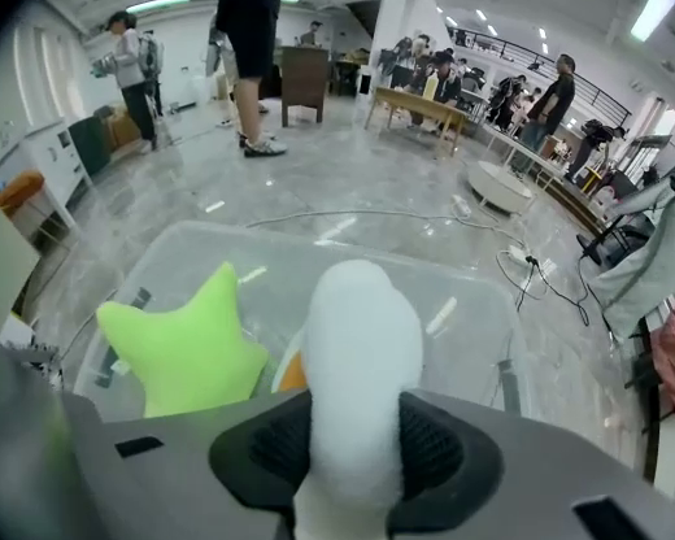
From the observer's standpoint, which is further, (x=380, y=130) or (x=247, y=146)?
(x=380, y=130)

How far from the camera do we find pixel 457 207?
101.5 centimetres

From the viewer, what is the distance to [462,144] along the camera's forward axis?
228.8cm

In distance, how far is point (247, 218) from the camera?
80.3cm

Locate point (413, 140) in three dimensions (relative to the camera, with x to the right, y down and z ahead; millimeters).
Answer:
(779, -1412, 1846)

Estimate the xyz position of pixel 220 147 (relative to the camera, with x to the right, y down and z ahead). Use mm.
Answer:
(-976, -1018, 1402)

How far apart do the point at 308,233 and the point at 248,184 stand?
528 mm

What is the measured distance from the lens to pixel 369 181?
1090mm

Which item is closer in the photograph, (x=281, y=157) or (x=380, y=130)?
(x=281, y=157)

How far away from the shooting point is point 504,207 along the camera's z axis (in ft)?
3.37

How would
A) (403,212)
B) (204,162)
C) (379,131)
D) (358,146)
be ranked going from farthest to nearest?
(379,131) > (358,146) > (204,162) > (403,212)

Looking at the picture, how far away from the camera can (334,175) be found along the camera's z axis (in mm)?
1094

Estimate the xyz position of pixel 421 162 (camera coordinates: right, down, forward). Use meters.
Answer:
(0.654, -0.882, 1.418)

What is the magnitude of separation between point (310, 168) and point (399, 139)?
124.4 cm

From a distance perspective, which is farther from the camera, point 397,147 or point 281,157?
point 397,147

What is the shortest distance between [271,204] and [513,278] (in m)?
1.17

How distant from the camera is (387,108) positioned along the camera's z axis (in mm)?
3083

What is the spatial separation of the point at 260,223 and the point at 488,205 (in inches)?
56.04

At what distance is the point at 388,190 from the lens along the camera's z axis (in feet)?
3.42

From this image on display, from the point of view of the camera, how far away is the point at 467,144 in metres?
2.39

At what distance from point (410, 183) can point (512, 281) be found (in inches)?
31.61

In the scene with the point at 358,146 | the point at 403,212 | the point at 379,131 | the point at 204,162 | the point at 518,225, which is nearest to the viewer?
the point at 403,212

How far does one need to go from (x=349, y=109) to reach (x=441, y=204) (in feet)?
9.06
